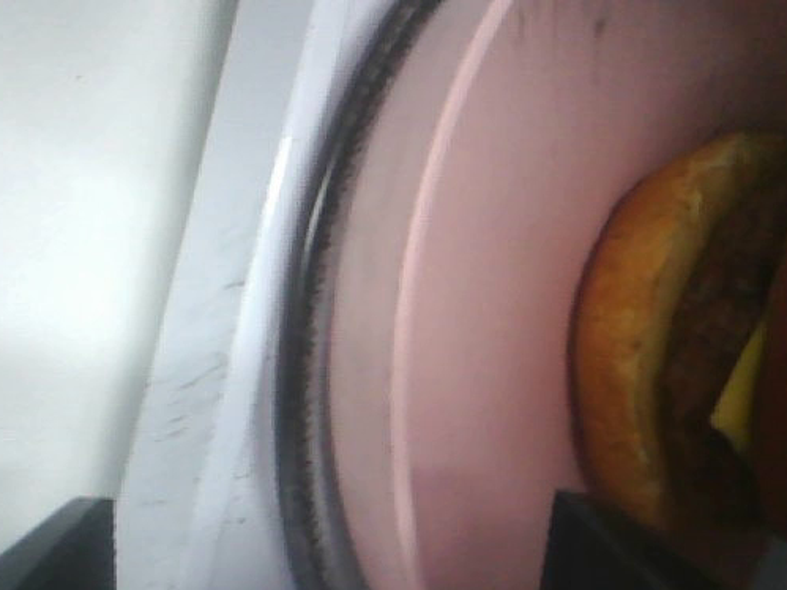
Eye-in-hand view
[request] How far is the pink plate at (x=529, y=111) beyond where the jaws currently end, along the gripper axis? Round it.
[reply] Roughly 8 centimeters.
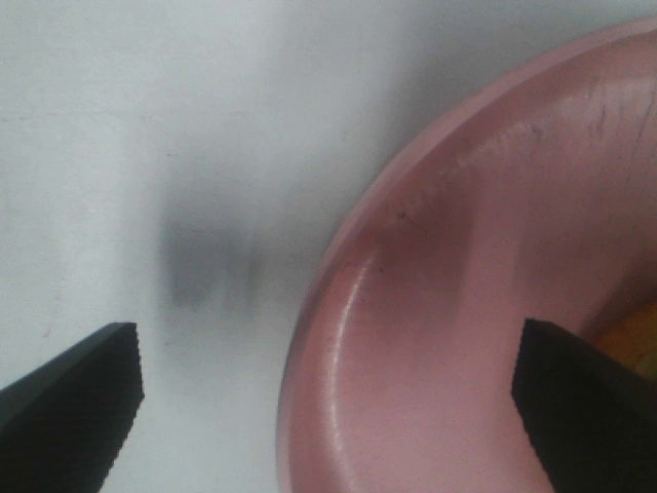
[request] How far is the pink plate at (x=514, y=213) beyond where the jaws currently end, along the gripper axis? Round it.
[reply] Roughly 4 centimeters.
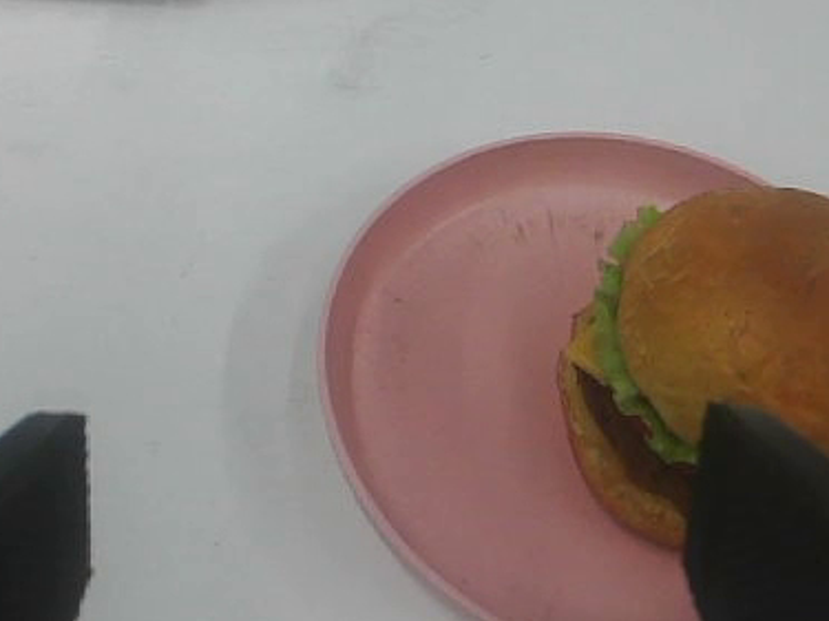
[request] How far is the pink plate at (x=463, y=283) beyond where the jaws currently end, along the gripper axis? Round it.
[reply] Roughly 28 centimeters.
